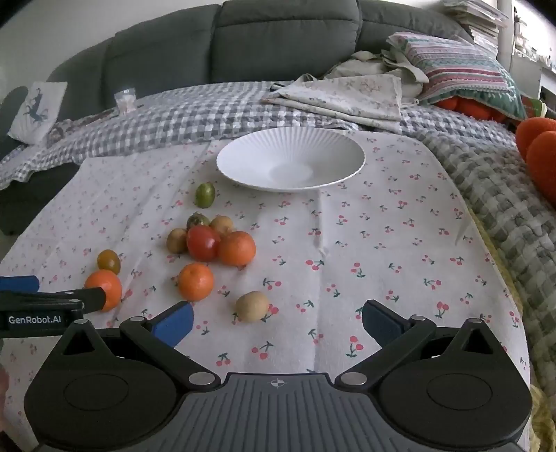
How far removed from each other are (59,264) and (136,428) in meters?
0.380

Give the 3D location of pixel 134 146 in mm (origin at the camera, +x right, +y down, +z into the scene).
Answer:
(-346, -224, 523)

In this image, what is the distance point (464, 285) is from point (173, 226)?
34.4cm

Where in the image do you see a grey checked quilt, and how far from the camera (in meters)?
(215, 107), 0.536 meters

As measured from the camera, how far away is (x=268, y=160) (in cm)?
40.8

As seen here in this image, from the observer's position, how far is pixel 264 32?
0.768 m

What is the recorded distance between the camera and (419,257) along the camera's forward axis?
244 mm

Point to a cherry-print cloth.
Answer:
(382, 244)

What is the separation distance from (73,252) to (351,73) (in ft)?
2.582

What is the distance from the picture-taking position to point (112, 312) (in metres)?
0.221

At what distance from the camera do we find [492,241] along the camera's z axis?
0.763 feet

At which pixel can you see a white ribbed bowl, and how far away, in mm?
(292,162), 413 mm

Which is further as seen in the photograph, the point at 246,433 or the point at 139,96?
the point at 139,96

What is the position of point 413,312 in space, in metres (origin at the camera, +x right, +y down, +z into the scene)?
(0.118, 0.063, 0.199)

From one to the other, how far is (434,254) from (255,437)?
0.873 ft

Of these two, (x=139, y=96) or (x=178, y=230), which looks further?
(x=139, y=96)

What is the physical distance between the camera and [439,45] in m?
0.481

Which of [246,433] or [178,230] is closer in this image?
[246,433]

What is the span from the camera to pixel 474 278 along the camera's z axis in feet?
0.674

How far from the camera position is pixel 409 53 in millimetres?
530
